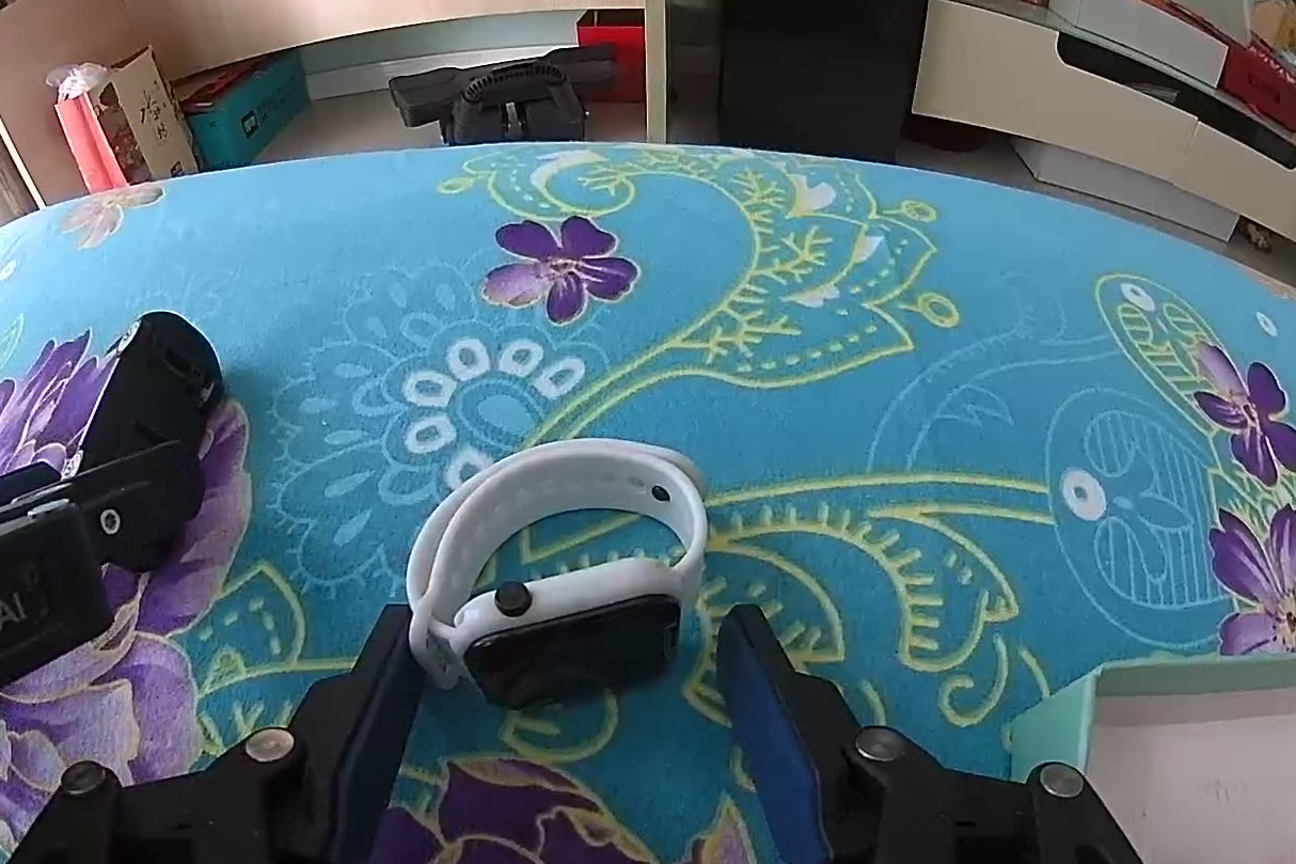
open gripper how much for the white smartwatch near (601, 625)? No need to be exact.
54mm
Report the depth value at the white smartwatch near (601, 625). No need to be exact.
100mm
